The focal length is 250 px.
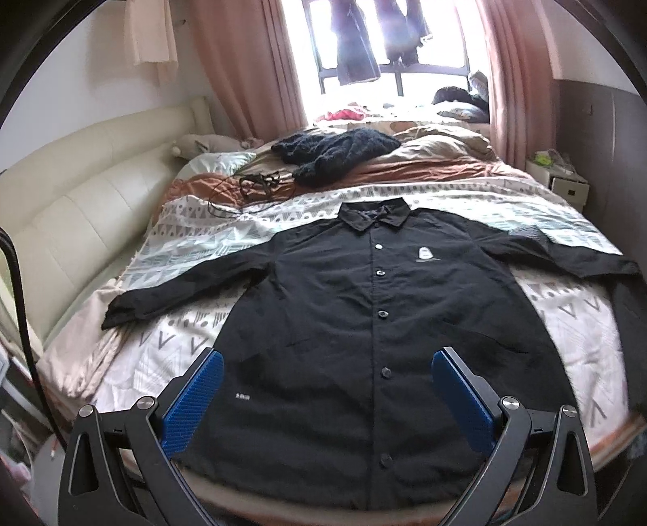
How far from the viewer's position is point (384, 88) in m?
1.956

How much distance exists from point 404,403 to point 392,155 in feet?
3.305

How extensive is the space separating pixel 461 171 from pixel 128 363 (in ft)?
4.011

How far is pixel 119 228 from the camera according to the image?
2.690ft

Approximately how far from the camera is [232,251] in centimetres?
66.3

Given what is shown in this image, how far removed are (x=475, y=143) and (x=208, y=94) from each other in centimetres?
182.8

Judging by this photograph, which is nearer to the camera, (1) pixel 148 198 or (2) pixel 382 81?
(1) pixel 148 198

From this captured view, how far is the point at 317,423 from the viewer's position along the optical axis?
0.246 metres

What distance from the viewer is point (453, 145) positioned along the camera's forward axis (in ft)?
3.203

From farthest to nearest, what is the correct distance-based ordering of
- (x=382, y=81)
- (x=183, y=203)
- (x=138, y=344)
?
(x=382, y=81), (x=183, y=203), (x=138, y=344)

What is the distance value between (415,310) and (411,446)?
21.0cm

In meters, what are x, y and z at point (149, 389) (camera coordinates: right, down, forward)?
(-0.297, 0.184, 0.307)

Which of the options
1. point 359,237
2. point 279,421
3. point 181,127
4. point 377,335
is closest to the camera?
point 279,421

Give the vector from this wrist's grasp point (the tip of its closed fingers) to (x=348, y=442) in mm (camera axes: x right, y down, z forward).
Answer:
(21, 136, 92)

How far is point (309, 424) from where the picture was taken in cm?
24.6

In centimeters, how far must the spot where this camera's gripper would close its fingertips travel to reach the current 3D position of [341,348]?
21.2

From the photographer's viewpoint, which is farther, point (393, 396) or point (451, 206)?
point (451, 206)

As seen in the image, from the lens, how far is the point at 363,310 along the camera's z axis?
0.393 meters

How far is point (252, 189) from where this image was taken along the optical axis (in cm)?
97.6

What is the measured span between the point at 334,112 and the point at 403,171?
3.650 feet

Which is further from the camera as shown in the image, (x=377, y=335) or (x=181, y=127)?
(x=181, y=127)

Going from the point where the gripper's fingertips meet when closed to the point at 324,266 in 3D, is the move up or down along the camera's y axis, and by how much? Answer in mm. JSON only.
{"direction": "up", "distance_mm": 61}

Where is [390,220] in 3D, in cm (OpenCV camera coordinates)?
(16.3, -15.1, 62.2)

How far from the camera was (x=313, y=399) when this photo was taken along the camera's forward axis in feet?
0.892

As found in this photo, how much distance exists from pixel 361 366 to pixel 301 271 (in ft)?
0.788

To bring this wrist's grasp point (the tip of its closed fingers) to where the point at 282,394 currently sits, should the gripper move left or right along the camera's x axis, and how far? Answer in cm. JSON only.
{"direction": "left", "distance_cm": 5.6}

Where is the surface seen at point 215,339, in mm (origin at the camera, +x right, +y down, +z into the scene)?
(-193, 105, 389)
